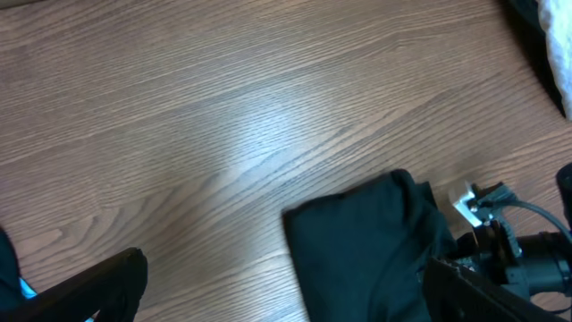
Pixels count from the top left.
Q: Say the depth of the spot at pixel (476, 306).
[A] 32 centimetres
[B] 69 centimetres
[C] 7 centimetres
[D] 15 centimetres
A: [C] 7 centimetres
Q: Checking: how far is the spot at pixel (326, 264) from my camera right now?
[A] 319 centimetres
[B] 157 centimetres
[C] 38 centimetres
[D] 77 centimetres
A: [C] 38 centimetres
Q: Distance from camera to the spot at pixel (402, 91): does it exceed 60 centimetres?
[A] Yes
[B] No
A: [B] No
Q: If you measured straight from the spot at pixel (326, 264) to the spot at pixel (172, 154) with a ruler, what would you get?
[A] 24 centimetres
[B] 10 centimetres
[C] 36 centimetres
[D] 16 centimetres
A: [A] 24 centimetres
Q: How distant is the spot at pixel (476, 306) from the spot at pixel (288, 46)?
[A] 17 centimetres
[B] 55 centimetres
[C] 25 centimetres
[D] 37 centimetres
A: [D] 37 centimetres
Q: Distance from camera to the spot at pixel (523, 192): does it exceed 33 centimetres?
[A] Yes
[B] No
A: [A] Yes
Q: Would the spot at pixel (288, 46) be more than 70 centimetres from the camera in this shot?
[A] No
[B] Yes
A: [A] No
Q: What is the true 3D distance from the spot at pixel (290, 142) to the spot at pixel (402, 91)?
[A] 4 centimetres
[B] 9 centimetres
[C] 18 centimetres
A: [C] 18 centimetres
